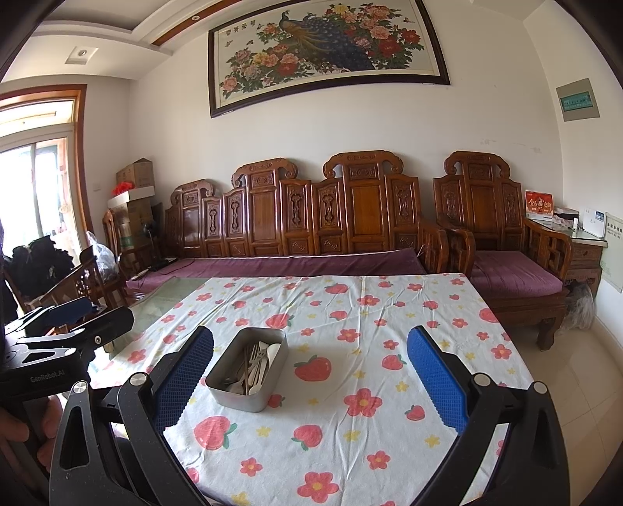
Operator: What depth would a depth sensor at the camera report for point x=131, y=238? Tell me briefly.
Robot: Around 162.3 cm.
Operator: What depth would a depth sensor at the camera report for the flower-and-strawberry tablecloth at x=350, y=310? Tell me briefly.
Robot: Around 67.2 cm.
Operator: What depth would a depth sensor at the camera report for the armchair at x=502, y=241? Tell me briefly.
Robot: Around 118.4 cm.
